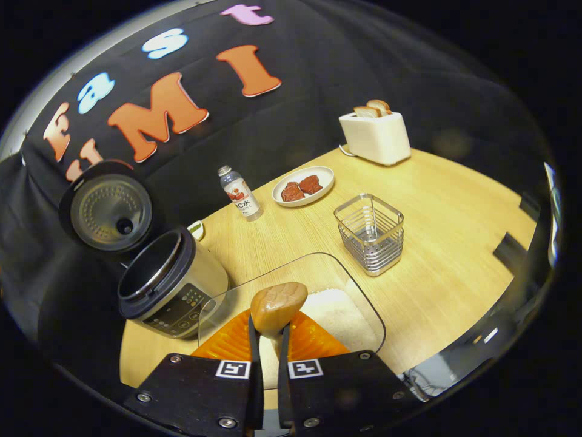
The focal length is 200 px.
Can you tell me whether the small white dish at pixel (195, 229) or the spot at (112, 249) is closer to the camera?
the spot at (112, 249)
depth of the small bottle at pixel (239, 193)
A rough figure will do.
approximately 54 centimetres
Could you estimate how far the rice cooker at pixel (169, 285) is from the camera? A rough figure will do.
approximately 22 centimetres
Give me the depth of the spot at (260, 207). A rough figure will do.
approximately 61 centimetres
